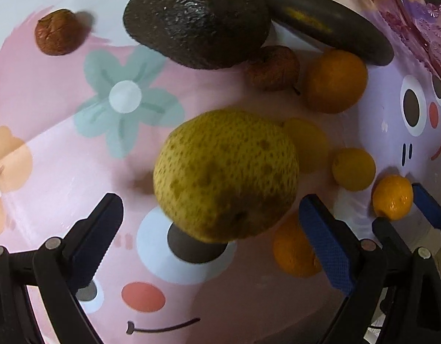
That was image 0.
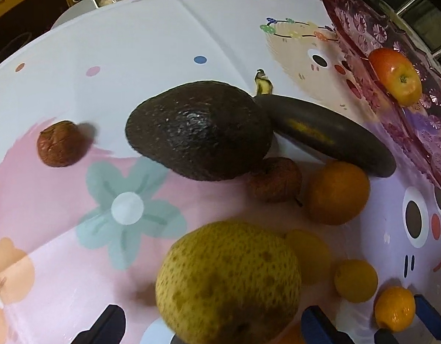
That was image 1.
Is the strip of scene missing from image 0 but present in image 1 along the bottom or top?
Top
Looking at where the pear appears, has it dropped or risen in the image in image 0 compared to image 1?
Risen
